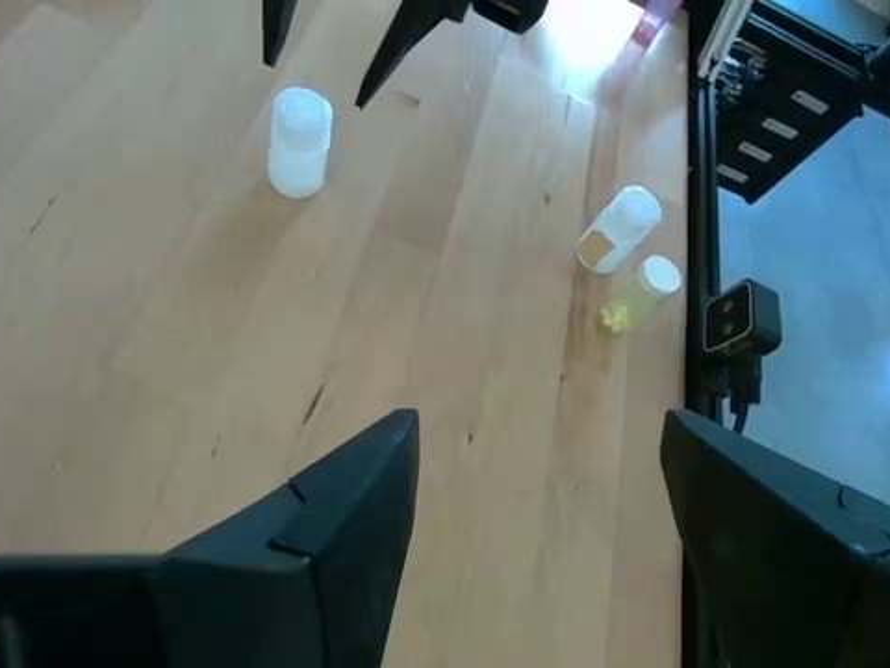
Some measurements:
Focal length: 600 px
Prompt: Would it be a mistake to describe the small whitish bottle at (633, 305) as being to the left of the ribbed white cap at (303, 112) in this photo?
Response: Yes.

Prompt: Want the small whitish bottle at (633, 305) farther from the image centre? Push it from which side, right or left?
Response: Left.

